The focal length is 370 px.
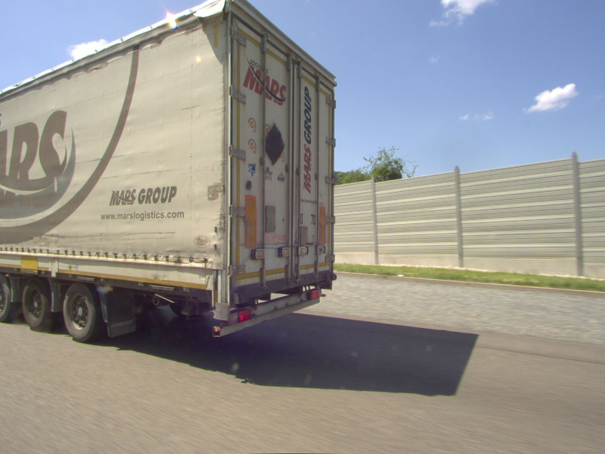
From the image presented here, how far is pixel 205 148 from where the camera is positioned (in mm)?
3987

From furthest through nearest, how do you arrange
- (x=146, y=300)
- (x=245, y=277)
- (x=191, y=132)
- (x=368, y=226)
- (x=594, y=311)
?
(x=368, y=226), (x=594, y=311), (x=146, y=300), (x=191, y=132), (x=245, y=277)

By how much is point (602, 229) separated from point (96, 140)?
15.5 metres

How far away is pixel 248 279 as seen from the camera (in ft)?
12.1

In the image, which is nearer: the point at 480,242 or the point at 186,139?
the point at 186,139

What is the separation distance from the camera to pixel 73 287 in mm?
5451

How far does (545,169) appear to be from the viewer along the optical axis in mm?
14105

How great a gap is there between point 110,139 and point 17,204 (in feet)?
8.82

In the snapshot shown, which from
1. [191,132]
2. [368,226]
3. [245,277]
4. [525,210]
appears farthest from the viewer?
[368,226]

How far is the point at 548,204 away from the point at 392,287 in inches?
296

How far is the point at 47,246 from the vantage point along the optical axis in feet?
18.3

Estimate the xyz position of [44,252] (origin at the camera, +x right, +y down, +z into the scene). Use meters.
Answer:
(-4.03, 0.39, 5.67)

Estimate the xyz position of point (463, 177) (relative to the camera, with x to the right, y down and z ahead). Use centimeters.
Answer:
(677, -201, 1592)

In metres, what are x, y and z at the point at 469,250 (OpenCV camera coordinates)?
(6.98, 0.96, 15.81)

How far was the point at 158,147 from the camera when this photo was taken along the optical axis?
14.3 ft

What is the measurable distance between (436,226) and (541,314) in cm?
947

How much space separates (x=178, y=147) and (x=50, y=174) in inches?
112

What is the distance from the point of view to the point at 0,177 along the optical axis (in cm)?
646

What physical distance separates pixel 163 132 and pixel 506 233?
1439 cm

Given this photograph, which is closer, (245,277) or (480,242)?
(245,277)

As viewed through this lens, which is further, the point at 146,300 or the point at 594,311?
the point at 594,311

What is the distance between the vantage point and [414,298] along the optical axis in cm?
919

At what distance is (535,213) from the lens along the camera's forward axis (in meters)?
14.3
